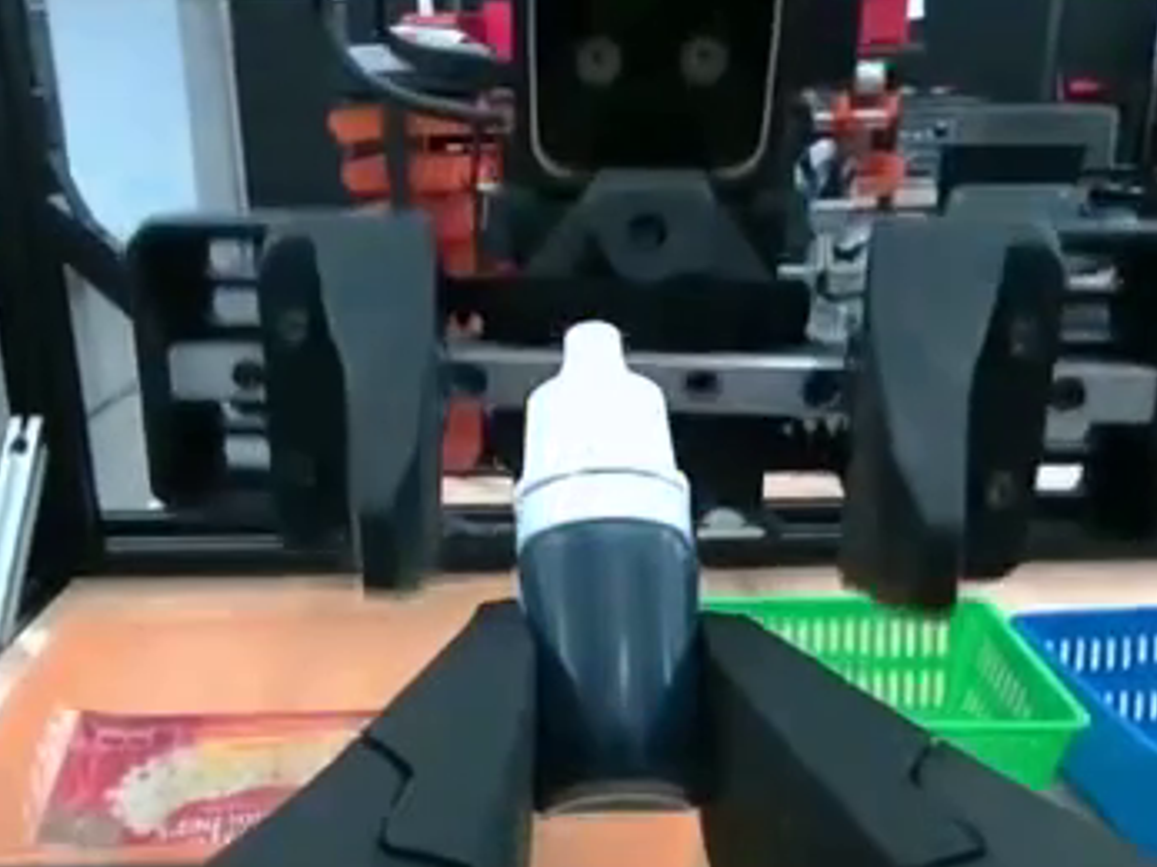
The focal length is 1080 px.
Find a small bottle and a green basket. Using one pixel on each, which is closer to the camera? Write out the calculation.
Small bottle: pixel (605, 488), depth ≈ 9.8 cm
Green basket: pixel (951, 671), depth ≈ 48.9 cm
Comparison: 9.8 < 48.9
Closer to the camera: small bottle
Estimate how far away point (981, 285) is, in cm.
15.3
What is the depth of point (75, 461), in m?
0.67
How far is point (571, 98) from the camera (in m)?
0.20
